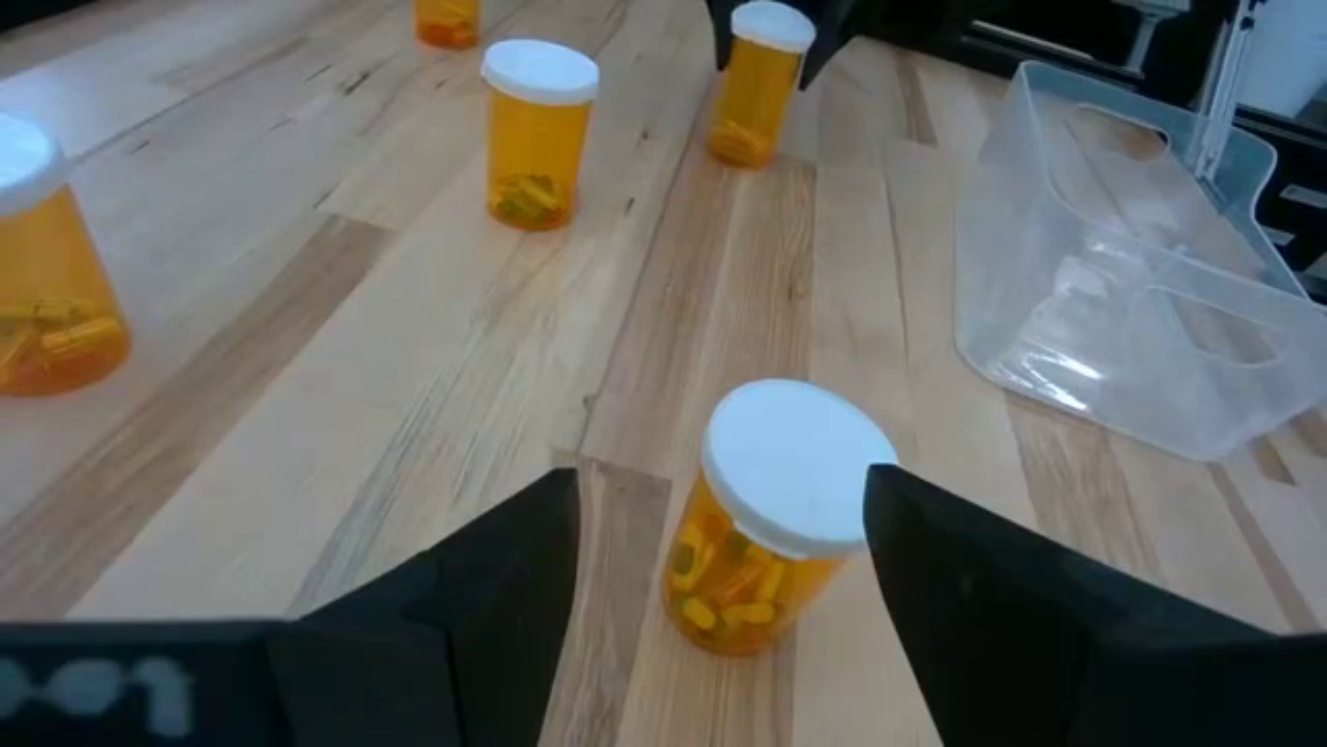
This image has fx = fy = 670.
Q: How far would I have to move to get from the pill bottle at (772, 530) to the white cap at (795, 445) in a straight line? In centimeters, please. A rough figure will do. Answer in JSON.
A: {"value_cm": 2}
